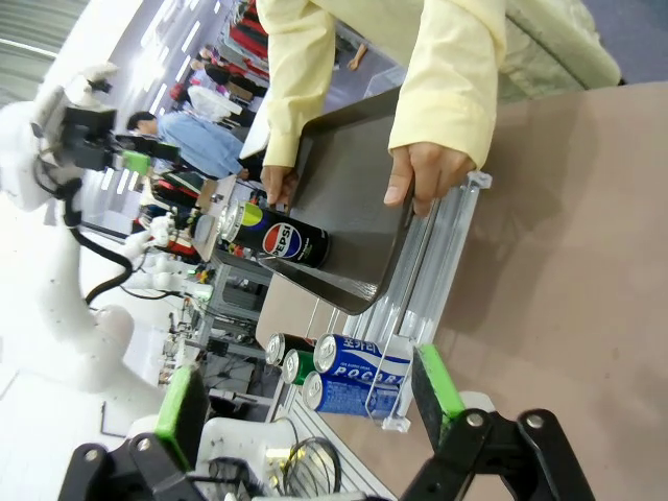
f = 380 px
need distance the spot at x=509, y=157 to the tray at x=354, y=167
Use centimetres. Answer in a sentence.
Measured in 3D, the distance from the spot at x=509, y=157 to the tray at x=354, y=167 is 22.8 centimetres.
I'd like to know the distance between the spot at x=434, y=312 and the spot at x=367, y=271. Use centimetres. Answer in a sentence.
The segment joining the spot at x=434, y=312 and the spot at x=367, y=271 has a length of 13.8 centimetres.
how far is it the spot at x=395, y=401 to the spot at x=33, y=127
Use centimetres. Answer in a sentence.
The distance from the spot at x=395, y=401 to the spot at x=33, y=127 is 61.7 centimetres.
What's the z-distance of the tray at x=354, y=167 from the camera in centimetres? Answer in a sentence.
From the lens, the tray at x=354, y=167 is about 54.5 centimetres away.
The spot at x=509, y=157 or the spot at x=33, y=127, which one's closer? Answer in a sentence.
In this photo, of the spot at x=33, y=127 and the spot at x=509, y=157, the one closer to the camera is the spot at x=33, y=127.
What's the distance between the spot at x=545, y=439 and the spot at x=65, y=444 in centimetres? Answer in a sentence.
As the crow flies, the spot at x=545, y=439 to the spot at x=65, y=444 is 317.7 centimetres.
Depth of the spot at x=395, y=401 from the viewer in centimetres? Answer in a sentence.
The camera sees the spot at x=395, y=401 at a depth of 50.1 centimetres.
